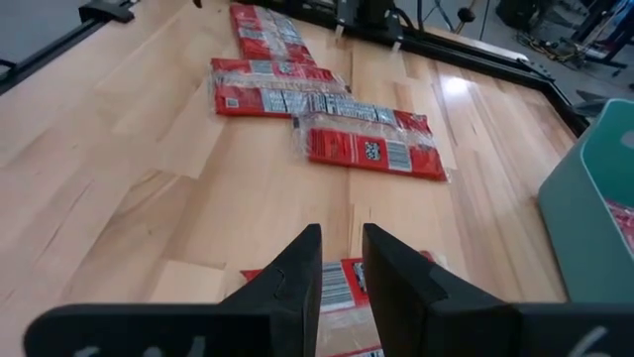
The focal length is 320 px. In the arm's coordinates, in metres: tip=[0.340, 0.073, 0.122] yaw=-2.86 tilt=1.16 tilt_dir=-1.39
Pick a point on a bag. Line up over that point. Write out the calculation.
Bag: at (341, 291)
Where the gripper would land: (282, 356)
Error right in the image ~ 0.038 m
Error up in the image ~ 0.043 m
Image right, in the arm's axes = (cos(yaw), sin(yaw)) = (cos(-2.86), sin(-2.86)) = (-0.961, -0.278)
Image up, in the arm's axes = (-sin(yaw), cos(yaw)) = (0.278, -0.961)
Move = error right * image right + error up * image up = 0.038 * (-0.961, -0.278) + 0.043 * (0.278, -0.961) = (-0.025, -0.052) m
Goal = tip + move = (0.340, 0.073) + (-0.025, -0.052) = (0.315, 0.021) m
Distance to move = sqrt((-0.025)**2 + (-0.052)**2) = 0.058 m
Lined up already (within 0.02 m)? 0.058 >= 0.02, so no
